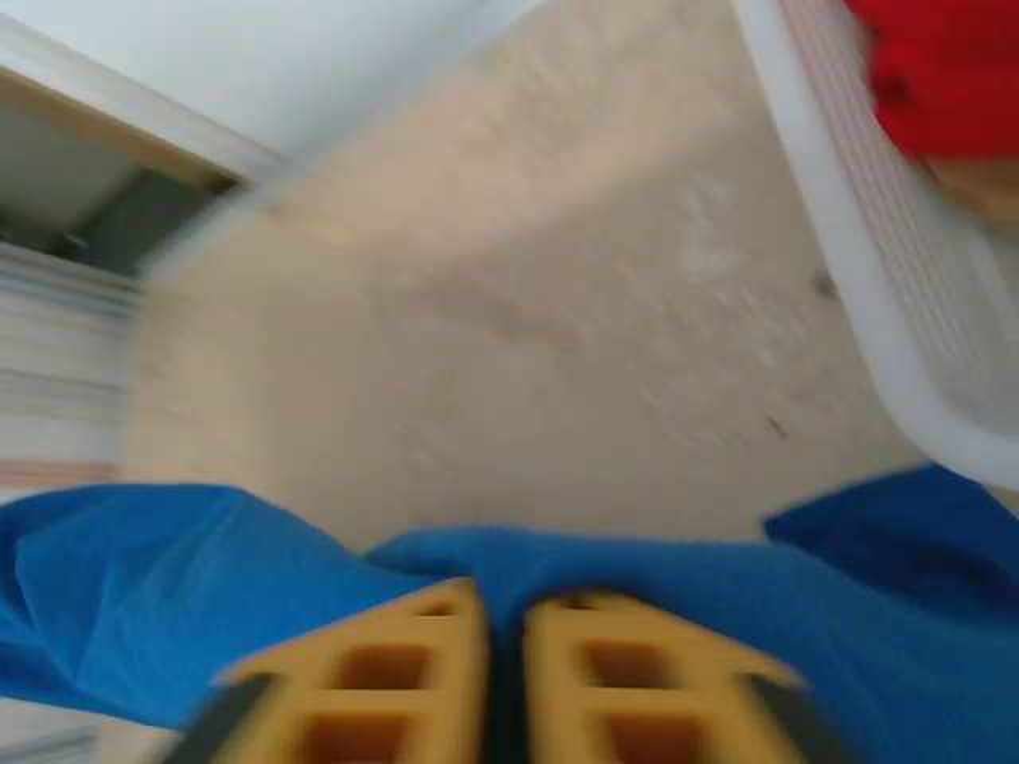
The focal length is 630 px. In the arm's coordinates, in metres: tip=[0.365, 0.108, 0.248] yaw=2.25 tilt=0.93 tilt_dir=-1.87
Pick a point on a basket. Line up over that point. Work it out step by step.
Basket: at (914, 266)
Where the gripper would land: (828, 566)
Offset right in the picture ≈ 0.053 m
Offset up in the picture ≈ 0.100 m
Picture right, in the arm's axes = (cos(yaw), sin(yaw)) = (cos(2.25), sin(2.25)) = (-0.628, 0.778)
Picture up, in the arm's axes = (-sin(yaw), cos(yaw)) = (-0.778, -0.628)
Move = offset right × picture right + offset up × picture up = 0.053 × (-0.628, 0.778) + 0.100 × (-0.778, -0.628) = (-0.111, -0.022) m
Goal = tip + move = (0.365, 0.108) + (-0.111, -0.022) = (0.254, 0.086) m
Length of the move = √((-0.111)² + (-0.022)²) = 0.113 m
Lined up to begin with (within 0.02 m)? 0.113 ≥ 0.02, so no
